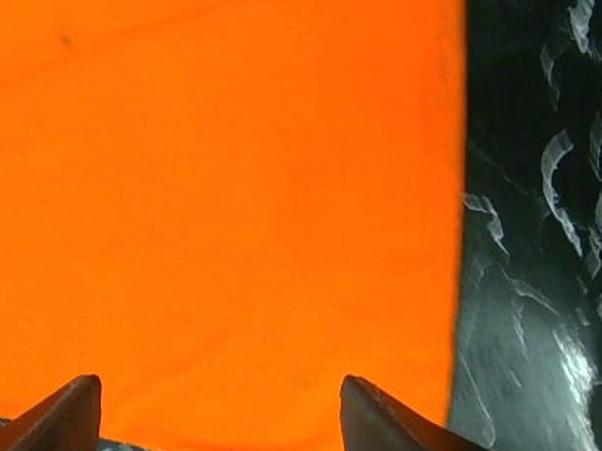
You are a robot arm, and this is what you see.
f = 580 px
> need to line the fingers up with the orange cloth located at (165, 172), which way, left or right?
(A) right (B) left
B
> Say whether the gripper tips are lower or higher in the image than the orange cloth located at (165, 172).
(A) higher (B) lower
B
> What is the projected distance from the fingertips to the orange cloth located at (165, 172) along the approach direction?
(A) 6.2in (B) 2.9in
A
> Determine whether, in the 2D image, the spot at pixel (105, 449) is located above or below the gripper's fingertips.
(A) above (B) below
B
